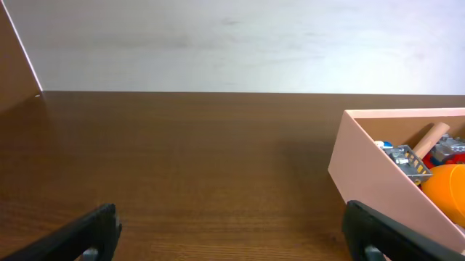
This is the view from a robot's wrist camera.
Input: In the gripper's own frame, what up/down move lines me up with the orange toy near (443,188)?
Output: Down 7.3 centimeters.
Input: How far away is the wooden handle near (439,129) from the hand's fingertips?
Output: 33.9 centimeters.
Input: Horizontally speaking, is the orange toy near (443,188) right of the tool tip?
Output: Yep.
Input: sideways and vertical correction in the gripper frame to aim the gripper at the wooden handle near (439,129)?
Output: Right 26.7 centimeters and down 5.8 centimeters.
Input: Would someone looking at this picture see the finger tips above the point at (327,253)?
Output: Yep.
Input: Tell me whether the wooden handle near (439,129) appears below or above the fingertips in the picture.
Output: Above.
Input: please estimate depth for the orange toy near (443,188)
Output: 22.1 centimeters.
